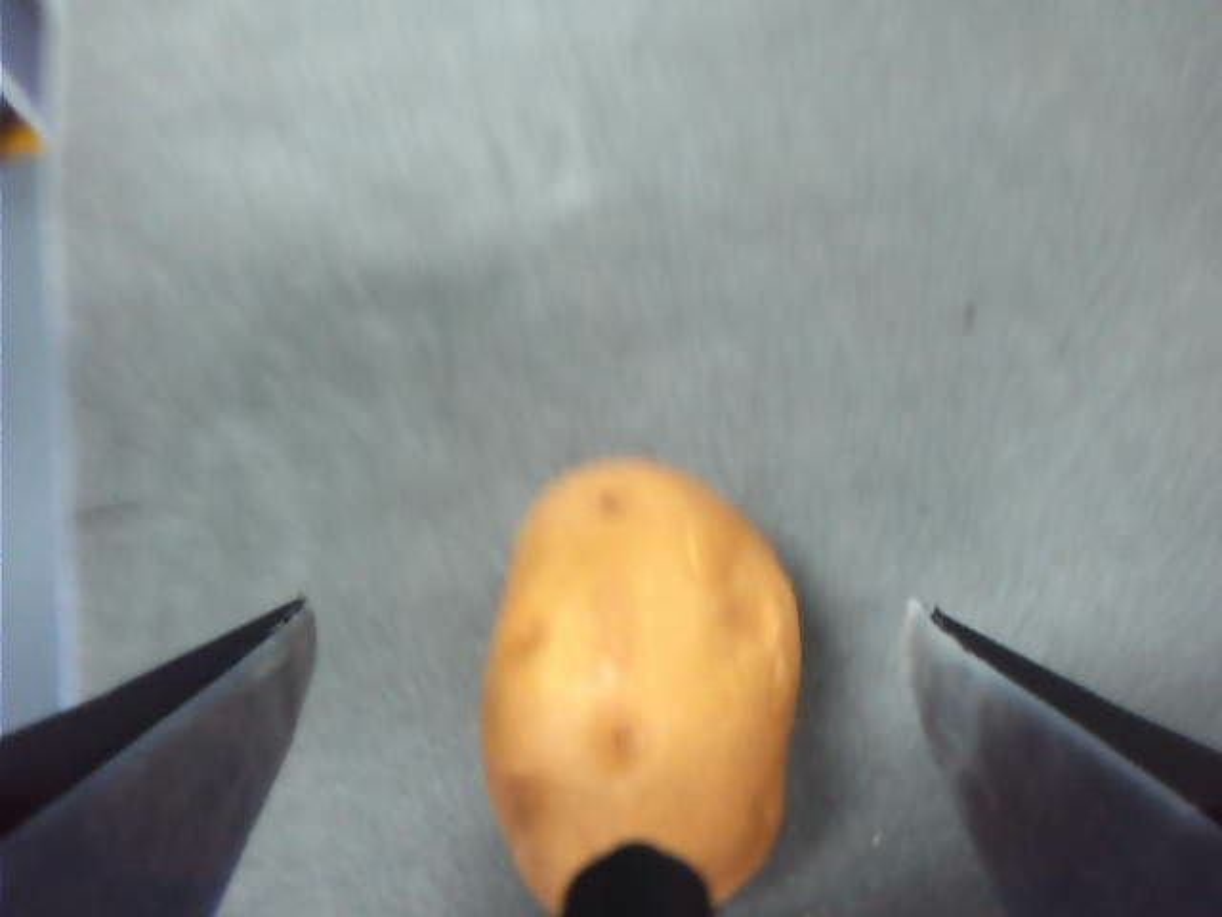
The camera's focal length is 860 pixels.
[INFO] the tabletop at (764, 249) z-depth (centimetres): 26.0
[INFO] measured depth of the potato at (642, 679) (centimetres): 15.1
[INFO] the potato at (642, 679) width estimate (centimetres): 6.1
